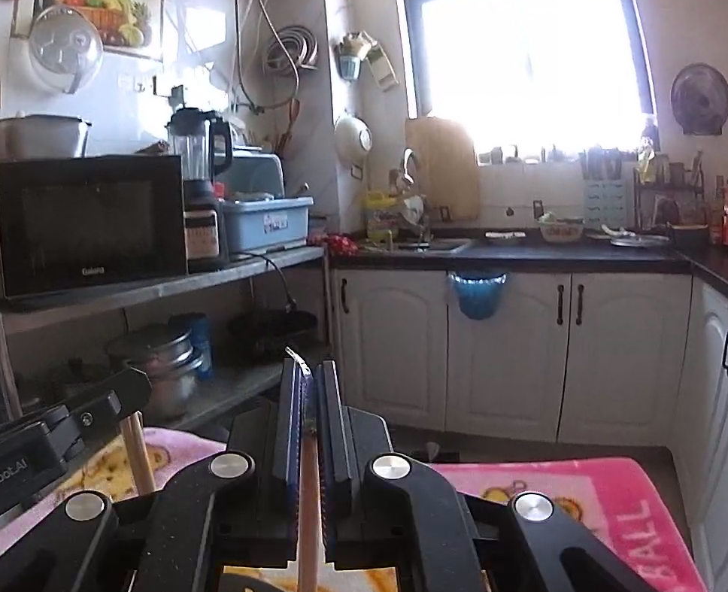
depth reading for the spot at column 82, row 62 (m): 0.98
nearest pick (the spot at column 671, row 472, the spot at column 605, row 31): spot at column 671, row 472
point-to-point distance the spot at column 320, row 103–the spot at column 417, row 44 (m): 0.64
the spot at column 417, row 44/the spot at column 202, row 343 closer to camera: spot at column 202, row 343
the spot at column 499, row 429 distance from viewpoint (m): 1.54
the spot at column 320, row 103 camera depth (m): 1.84
